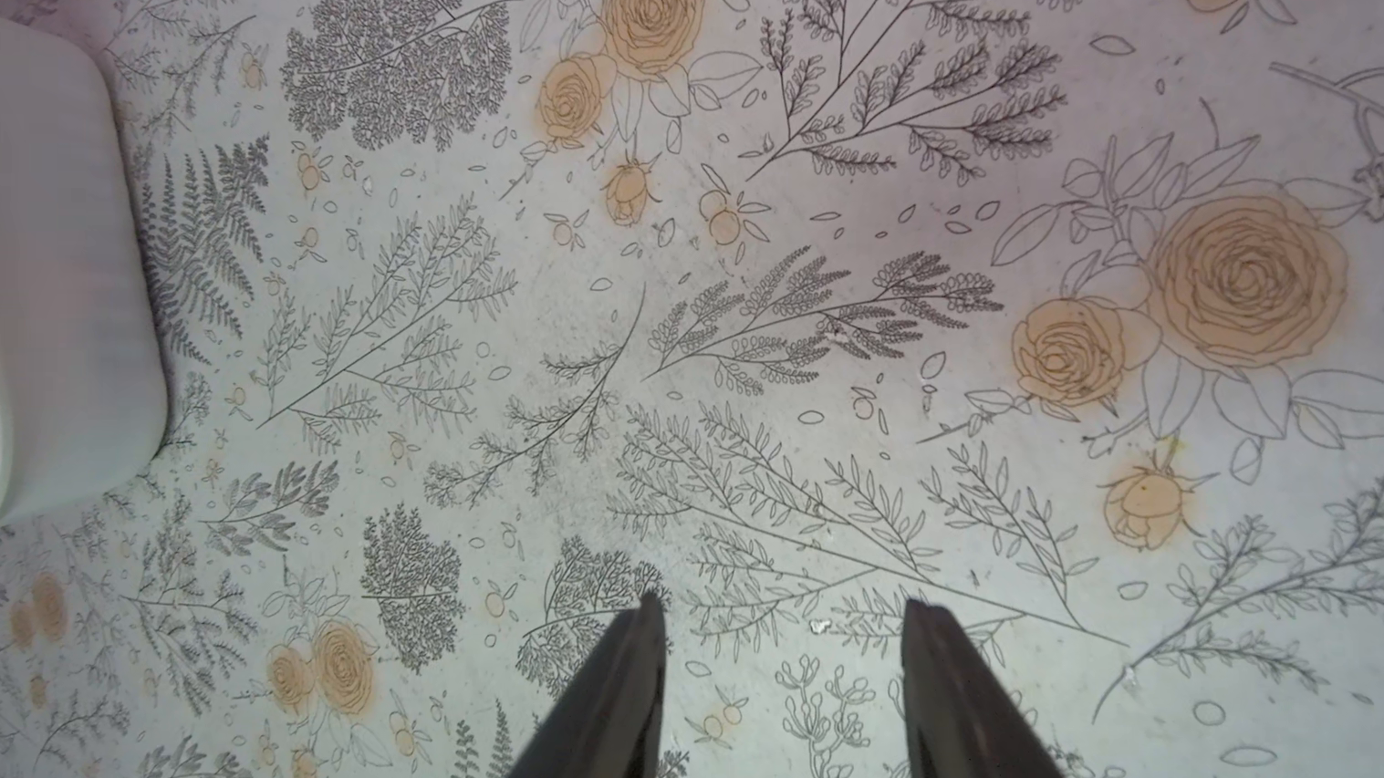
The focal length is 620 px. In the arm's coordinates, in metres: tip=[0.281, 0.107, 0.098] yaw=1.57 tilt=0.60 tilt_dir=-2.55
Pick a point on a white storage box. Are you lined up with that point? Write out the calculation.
White storage box: at (61, 206)
Going straight down, the gripper lands at: (887, 496)
Offset right in the picture ≈ -0.381 m
Offset up in the picture ≈ 0.093 m
Picture right, in the arm's axes = (cos(yaw), sin(yaw)) = (cos(1.57), sin(1.57)) = (0.001, 1.000)
Picture up, in the arm's axes = (-sin(yaw), cos(yaw)) = (-1.000, 0.001)
Move = offset right · picture right + offset up · picture up = -0.381 · (0.001, 1.000) + 0.093 · (-1.000, 0.001) = (-0.093, -0.381) m
New position = tip + move = (0.281, 0.107) + (-0.093, -0.381) = (0.188, -0.274) m
Length of the move = √((-0.093)² + (-0.381)²) = 0.392 m
Lined up (within 0.02 m)? 0.392 ≥ 0.02, so no
